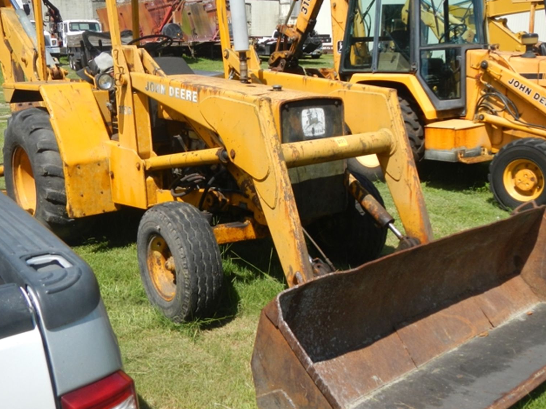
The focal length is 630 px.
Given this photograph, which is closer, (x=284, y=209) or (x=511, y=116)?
(x=284, y=209)

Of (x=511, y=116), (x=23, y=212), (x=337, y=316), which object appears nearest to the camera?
(x=23, y=212)

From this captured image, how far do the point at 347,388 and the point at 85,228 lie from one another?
9.72 feet

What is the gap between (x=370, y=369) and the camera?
315 centimetres

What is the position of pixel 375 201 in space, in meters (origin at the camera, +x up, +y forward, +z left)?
(0.02, 4.04, -0.66)

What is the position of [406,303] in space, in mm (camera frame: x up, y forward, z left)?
(-550, 3491, -740)

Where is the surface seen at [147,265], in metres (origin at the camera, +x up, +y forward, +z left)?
(-0.40, 4.11, 0.82)

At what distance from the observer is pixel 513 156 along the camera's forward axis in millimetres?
6398

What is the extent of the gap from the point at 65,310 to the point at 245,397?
78.3 inches

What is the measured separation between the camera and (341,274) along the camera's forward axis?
9.82 ft

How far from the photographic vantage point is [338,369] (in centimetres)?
308

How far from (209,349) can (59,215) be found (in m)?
1.95

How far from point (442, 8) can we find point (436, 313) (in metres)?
4.80

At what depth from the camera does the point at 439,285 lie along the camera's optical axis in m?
3.64

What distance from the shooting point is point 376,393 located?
3043 mm

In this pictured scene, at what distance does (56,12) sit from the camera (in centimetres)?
629

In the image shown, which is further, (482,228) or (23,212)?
(482,228)

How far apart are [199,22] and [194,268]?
2254 cm

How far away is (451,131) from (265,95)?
3980mm

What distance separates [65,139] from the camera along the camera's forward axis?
4.65m

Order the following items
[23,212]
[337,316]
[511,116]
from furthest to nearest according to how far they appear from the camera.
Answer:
1. [511,116]
2. [337,316]
3. [23,212]

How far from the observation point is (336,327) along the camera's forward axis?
3.16 m
